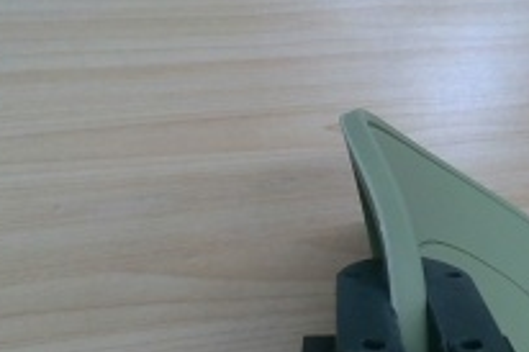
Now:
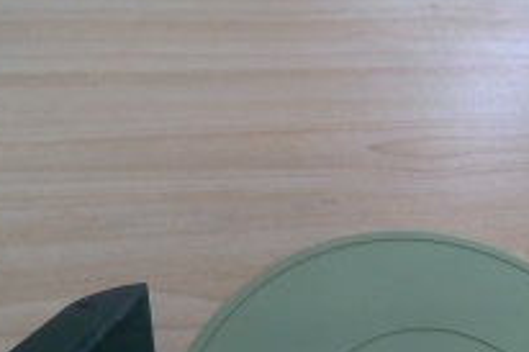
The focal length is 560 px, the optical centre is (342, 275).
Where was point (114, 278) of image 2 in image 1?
[78, 261]
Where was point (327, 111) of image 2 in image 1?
[282, 96]
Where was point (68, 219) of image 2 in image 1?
[29, 208]
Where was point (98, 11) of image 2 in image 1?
[50, 12]
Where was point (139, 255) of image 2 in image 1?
[104, 238]
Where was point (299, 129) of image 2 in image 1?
[255, 114]
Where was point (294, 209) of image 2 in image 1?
[254, 188]
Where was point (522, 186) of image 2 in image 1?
[475, 156]
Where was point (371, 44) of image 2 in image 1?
[321, 33]
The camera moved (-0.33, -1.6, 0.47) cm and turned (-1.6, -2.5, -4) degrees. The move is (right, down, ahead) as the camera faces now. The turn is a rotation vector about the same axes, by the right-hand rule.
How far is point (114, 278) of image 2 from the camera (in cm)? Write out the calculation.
Same point in image 1: (78, 261)
Lens distortion: small
With the camera's turn undone = (78, 261) rotated by (1.6, 2.5, 4) degrees = (109, 229)
Disparity in y = 229 - 278 = -49 px
Pixels from centre = 229 - 275 = -46 px
Depth = (focal length * move down - pixels from centre * move ahead) / disparity = (560 * (-1.6) - (-46) * 0.47) / (-49) = (-896 - (-21.62)) / (-49) = -874.38 / (-49) = 17.8 cm
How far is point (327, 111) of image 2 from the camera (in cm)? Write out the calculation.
Same point in image 1: (282, 96)
Lens distortion: small
With the camera's turn undone = (282, 96) rotated by (1.6, 2.5, 4) degrees = (319, 76)
Disparity in y = 76 - 111 = -35 px
Pixels from centre = 76 - 275 = -199 px
Depth = (focal length * move down - pixels from centre * move ahead) / disparity = (560 * (-1.6) - (-199) * 0.47) / (-35) = (-896 - (-93.53)) / (-35) = -802.47 / (-35) = 22.9 cm
